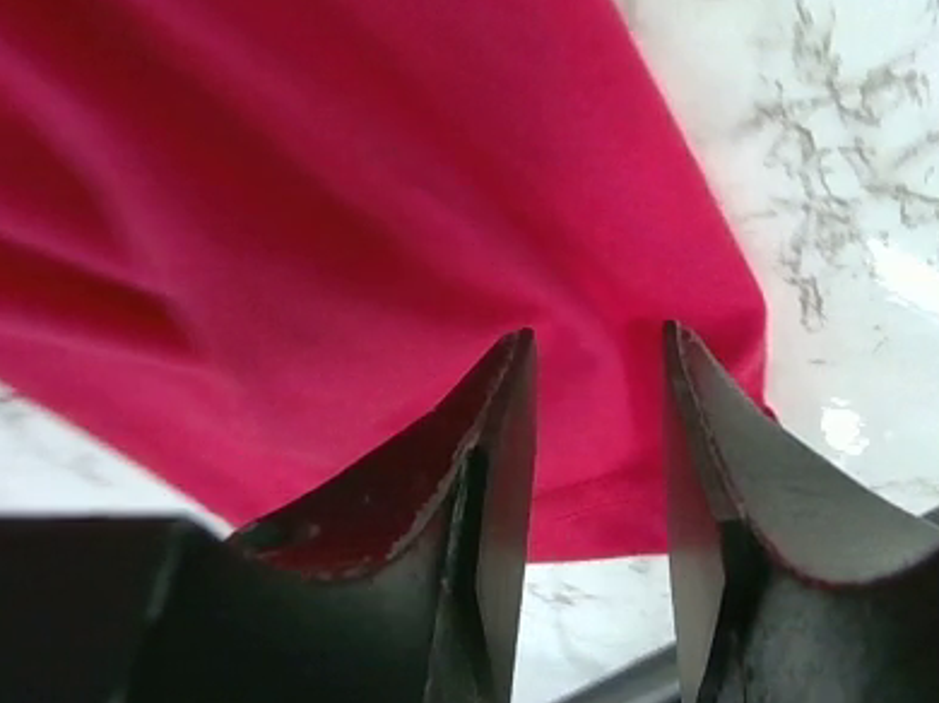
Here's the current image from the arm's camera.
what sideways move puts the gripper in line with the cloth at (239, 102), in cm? left 6.0 cm
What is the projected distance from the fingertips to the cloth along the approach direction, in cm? 3.8 cm
